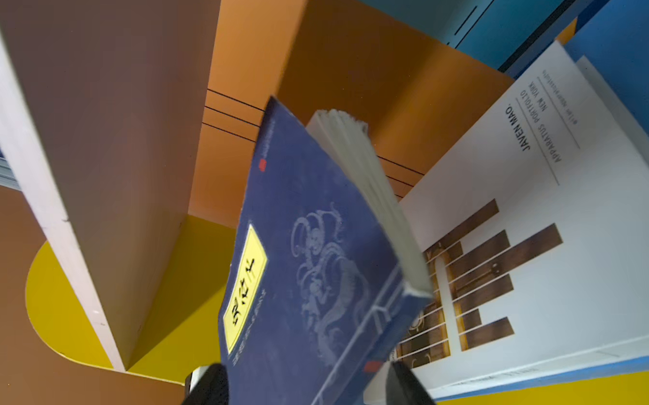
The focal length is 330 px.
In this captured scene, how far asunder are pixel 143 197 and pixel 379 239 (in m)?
0.16

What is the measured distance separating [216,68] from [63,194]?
41.0 cm

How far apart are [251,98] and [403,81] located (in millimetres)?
226

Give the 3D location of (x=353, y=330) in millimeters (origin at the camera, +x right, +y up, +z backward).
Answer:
(9, -41, -113)

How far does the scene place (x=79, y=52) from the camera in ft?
0.28

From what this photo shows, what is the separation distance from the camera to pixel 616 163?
16.9 centimetres

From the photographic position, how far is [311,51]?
0.43 metres

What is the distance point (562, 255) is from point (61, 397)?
0.79m

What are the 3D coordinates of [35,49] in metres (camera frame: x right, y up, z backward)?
(-0.065, 0.032, -0.069)

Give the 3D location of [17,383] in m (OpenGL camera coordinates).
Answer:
(-0.552, -0.305, -0.560)

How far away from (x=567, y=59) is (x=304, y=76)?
0.32 meters

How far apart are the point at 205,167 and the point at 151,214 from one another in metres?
0.43

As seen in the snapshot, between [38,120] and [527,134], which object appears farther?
[527,134]

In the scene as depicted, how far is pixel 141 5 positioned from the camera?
11.5 centimetres

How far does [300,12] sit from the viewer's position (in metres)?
0.39

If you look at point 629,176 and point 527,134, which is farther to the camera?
point 527,134

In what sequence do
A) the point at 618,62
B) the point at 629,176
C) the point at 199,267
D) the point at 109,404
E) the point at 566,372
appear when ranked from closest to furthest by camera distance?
the point at 629,176 → the point at 566,372 → the point at 618,62 → the point at 199,267 → the point at 109,404

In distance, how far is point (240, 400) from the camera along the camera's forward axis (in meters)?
0.22

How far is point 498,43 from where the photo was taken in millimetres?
396

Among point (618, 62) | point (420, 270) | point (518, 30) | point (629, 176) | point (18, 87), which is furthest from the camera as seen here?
point (518, 30)

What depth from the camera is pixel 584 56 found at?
23.0cm

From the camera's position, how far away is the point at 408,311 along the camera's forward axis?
93mm

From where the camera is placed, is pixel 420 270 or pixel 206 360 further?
pixel 206 360
